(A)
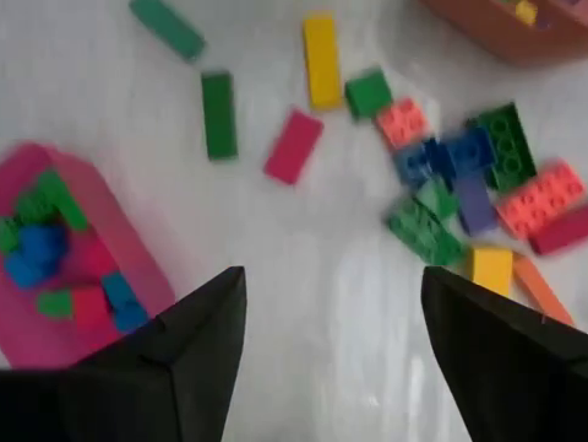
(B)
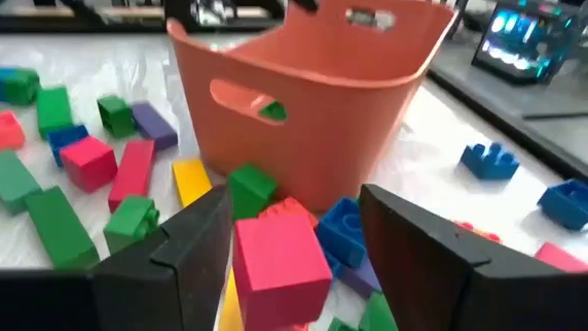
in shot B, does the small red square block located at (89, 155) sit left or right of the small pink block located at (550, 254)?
left
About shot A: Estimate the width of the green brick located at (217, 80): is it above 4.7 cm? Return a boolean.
false
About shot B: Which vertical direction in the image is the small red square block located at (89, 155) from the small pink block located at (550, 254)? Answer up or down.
up
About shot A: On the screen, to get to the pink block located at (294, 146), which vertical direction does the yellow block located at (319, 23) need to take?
down
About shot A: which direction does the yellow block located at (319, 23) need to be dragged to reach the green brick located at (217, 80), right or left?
left
